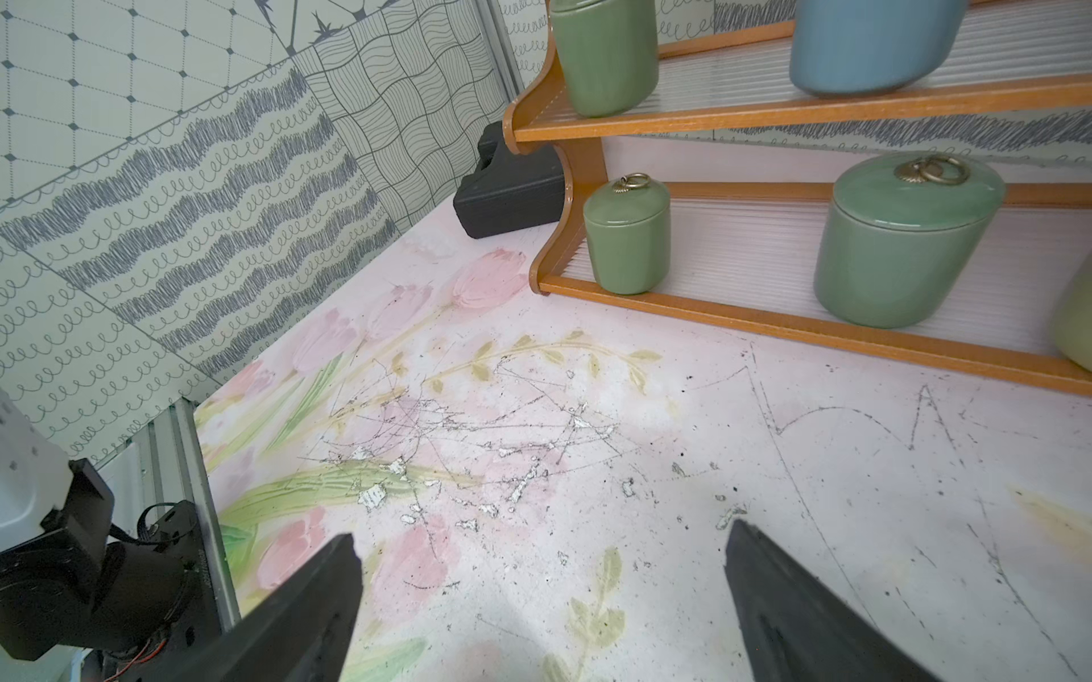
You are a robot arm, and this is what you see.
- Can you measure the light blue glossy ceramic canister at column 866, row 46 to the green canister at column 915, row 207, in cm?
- 9.0 cm
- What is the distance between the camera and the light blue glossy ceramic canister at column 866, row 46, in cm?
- 19.7 cm
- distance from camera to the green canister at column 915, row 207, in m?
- 0.223 m
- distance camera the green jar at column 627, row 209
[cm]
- 31.5 cm
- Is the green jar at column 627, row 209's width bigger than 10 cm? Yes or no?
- No
